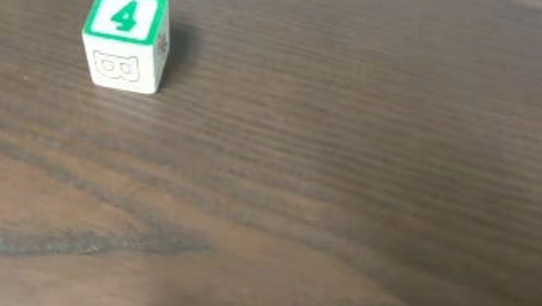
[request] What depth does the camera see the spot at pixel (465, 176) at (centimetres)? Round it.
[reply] 23 centimetres
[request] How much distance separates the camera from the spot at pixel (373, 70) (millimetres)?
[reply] 255 millimetres
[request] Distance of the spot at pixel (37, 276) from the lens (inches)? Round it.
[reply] 7 inches
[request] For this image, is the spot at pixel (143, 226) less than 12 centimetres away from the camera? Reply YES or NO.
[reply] NO
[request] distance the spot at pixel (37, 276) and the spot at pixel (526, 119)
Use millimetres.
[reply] 219 millimetres
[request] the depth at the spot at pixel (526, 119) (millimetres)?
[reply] 252 millimetres
